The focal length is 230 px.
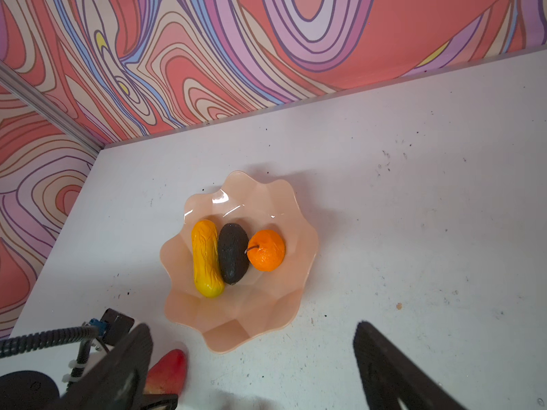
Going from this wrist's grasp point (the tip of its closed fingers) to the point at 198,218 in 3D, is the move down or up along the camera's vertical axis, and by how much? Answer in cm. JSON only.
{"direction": "up", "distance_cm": 2.8}

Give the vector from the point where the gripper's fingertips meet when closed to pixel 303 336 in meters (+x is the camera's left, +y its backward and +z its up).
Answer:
(-0.050, -0.227, -0.118)

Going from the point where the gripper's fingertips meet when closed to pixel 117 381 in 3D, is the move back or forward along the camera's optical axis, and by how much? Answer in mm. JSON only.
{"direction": "back", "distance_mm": 27}

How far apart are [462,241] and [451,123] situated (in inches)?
7.46

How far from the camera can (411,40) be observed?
0.440m

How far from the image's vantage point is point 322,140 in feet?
1.508

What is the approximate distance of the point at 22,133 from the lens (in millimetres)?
554

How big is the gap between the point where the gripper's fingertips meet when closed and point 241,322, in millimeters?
248

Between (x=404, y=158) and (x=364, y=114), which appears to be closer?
(x=404, y=158)

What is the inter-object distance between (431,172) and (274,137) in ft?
0.935

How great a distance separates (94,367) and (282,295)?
273 mm

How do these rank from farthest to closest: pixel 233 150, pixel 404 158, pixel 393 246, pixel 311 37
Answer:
pixel 233 150
pixel 311 37
pixel 404 158
pixel 393 246

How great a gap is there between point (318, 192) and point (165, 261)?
280 mm

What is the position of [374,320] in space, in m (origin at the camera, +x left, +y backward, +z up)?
(-0.126, -0.309, -0.138)

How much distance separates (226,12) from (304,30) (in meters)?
0.149

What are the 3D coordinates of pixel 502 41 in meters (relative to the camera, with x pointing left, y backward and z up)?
(-0.388, -0.437, 0.264)

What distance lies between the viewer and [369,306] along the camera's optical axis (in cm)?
31.7

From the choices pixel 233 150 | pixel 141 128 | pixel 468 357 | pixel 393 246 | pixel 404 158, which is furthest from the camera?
pixel 141 128

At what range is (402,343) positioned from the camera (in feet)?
0.958

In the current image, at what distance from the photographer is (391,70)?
1.593 ft

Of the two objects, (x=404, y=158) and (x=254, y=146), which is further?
(x=254, y=146)

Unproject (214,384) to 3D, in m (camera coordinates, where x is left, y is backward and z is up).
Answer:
(0.085, -0.322, -0.240)

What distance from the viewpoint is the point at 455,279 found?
0.307 m

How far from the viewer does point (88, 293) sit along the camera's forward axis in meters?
0.458

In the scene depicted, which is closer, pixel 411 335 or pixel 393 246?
pixel 411 335

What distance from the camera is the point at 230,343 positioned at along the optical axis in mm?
284

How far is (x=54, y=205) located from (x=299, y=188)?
726mm
